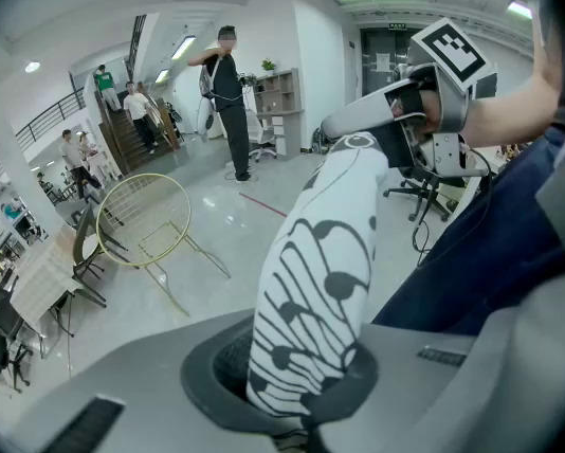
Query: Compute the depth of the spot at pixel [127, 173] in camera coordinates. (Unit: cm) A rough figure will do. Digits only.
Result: 239
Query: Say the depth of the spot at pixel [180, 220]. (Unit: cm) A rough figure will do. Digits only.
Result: 151
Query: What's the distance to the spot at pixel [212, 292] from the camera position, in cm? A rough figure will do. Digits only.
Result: 92
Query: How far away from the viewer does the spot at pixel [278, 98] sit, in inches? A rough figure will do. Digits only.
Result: 81
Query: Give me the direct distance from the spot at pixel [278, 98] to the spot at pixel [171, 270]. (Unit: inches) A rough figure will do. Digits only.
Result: 104
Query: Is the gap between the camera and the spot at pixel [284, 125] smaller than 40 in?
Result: No
